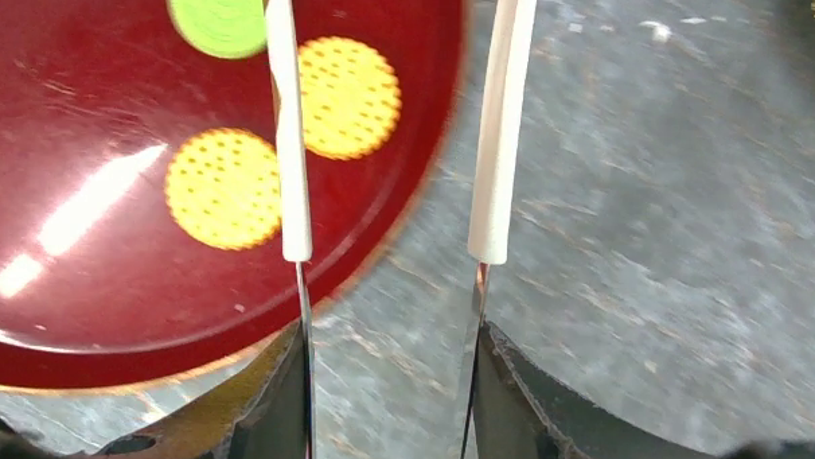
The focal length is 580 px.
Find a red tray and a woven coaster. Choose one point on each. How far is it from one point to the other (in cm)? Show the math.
Red tray: at (20, 72), depth ≈ 22.8 cm
Woven coaster: at (223, 178), depth ≈ 23.8 cm
Offset across the image ≈ 8.8 cm
Depth offset = 23.8 - 22.8 = 1.0 cm
Total distance = sqrt(offset across the image^2 + depth offset^2) = sqrt(8.8^2 + 1.0^2) = 8.9 cm
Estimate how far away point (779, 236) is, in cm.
29.0
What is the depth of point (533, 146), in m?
0.265
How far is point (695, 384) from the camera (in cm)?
29.1
